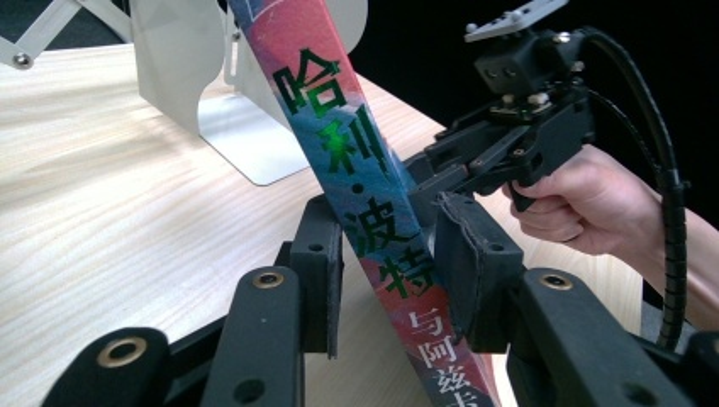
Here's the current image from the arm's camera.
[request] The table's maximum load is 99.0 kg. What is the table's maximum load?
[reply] The table's maximum load is 99.0 kg.
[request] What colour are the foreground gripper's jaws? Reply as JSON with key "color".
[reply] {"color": "black"}
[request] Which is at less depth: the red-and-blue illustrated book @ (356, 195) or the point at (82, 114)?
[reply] The red-and-blue illustrated book @ (356, 195).
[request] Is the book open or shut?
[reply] The book is shut.
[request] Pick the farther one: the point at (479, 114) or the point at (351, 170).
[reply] The point at (479, 114).
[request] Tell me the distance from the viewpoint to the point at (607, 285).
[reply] 0.353 metres.
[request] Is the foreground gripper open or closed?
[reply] The gripper is closed around the book.
